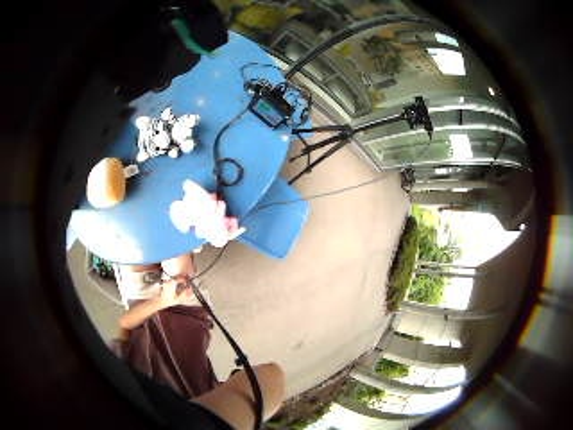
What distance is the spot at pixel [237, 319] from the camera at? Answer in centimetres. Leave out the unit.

103.9

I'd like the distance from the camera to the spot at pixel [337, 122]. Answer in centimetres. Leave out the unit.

166.3

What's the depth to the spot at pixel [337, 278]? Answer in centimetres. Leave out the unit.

185.9

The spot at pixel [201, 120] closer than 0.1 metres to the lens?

no

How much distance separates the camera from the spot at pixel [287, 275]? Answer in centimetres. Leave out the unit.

137.5

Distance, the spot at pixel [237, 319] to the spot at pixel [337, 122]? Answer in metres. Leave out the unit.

2.697

